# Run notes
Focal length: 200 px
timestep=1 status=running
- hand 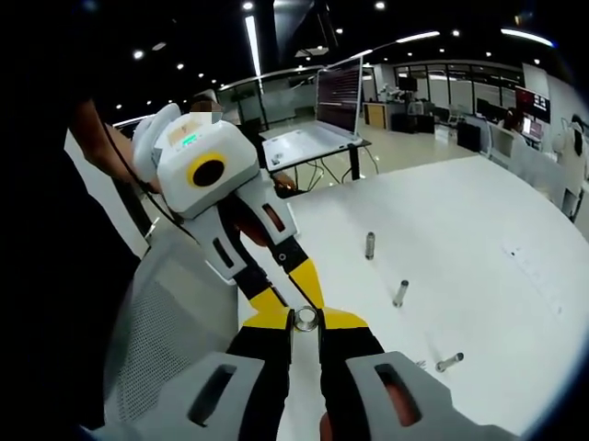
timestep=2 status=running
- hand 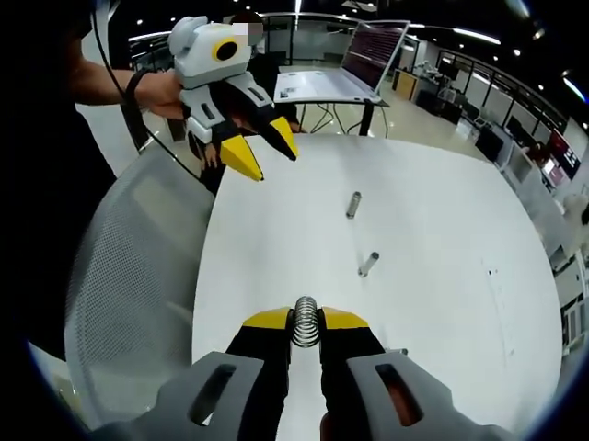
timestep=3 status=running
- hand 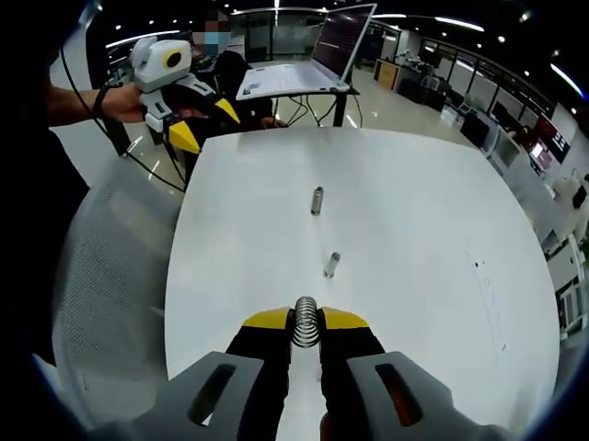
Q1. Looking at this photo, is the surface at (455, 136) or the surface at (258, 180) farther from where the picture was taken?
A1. The surface at (455, 136).

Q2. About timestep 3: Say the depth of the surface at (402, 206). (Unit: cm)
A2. 36.1 cm.

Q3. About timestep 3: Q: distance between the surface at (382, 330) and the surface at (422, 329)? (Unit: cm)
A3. 7.1 cm.

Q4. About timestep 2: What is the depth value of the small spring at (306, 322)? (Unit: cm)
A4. 11.1 cm.

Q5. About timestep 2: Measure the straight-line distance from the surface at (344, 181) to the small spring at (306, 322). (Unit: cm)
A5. 34.9 cm.

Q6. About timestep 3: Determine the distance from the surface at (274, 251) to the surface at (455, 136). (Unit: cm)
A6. 420.7 cm.

